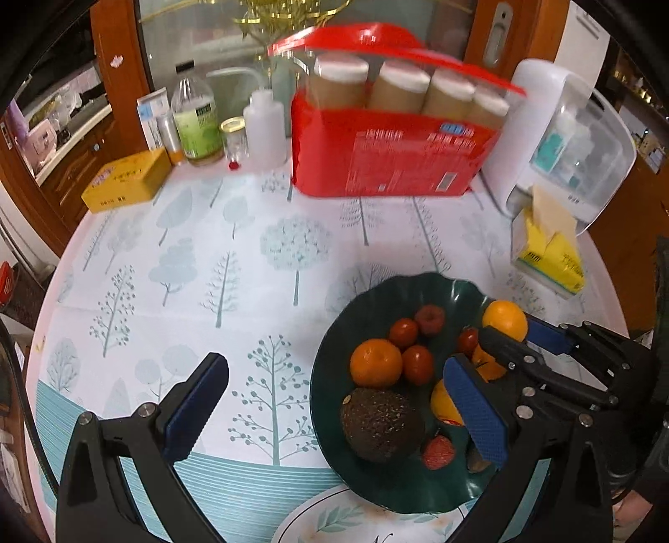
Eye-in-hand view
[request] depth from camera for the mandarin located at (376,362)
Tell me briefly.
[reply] The z-distance from the camera to the mandarin located at (376,362) is 201 millimetres.
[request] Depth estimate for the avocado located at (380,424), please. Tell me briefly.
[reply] The avocado located at (380,424) lies at roughly 157 millimetres from the camera.
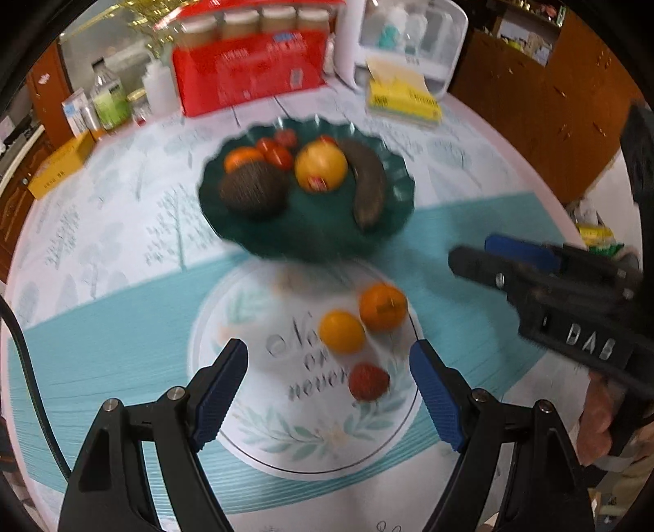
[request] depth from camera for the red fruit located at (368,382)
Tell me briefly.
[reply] The z-distance from the camera to the red fruit located at (368,382) is 166 millimetres.
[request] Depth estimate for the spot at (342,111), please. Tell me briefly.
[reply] The spot at (342,111) lies at roughly 378 millimetres from the camera.
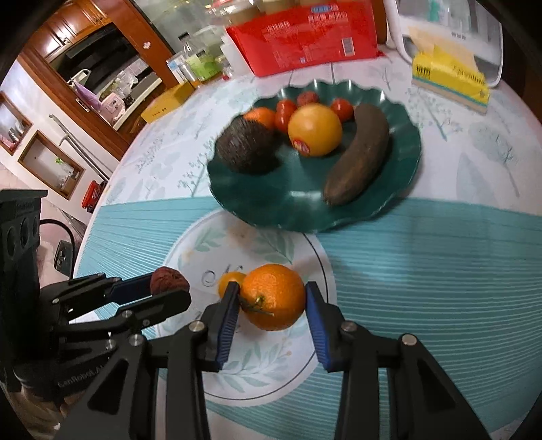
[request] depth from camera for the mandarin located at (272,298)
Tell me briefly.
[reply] The z-distance from the camera to the mandarin located at (272,298) is 107 millimetres.
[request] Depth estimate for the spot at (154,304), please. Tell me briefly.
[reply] The spot at (154,304) lies at roughly 112 millimetres from the camera.
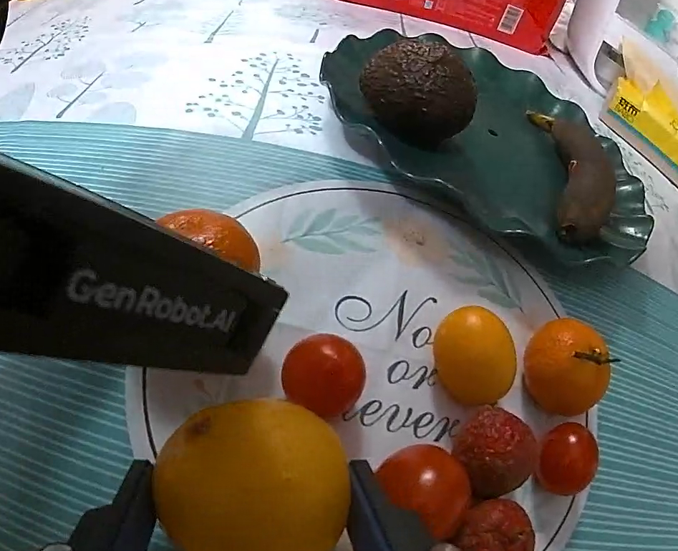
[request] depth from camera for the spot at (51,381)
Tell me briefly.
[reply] The z-distance from the camera to the spot at (51,381) is 132 millimetres.
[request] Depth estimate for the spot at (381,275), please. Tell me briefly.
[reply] The spot at (381,275) lies at roughly 192 millimetres from the camera.
